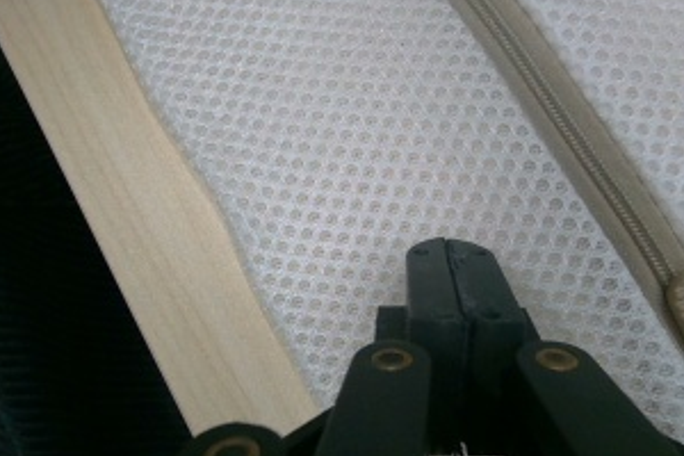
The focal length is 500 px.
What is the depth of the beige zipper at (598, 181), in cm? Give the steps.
True span ≈ 1.3 cm
Opposite edges: (580, 193), (630, 160)
Span in the image = √((630 - 580)² + (193 - 160)²) = 60 px
Depth = focal length · true span / span in the image = 500 · 1.3 / 60 = 10.8 cm
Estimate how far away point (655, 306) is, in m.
0.104
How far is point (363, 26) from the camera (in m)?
0.120
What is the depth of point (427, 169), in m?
0.113
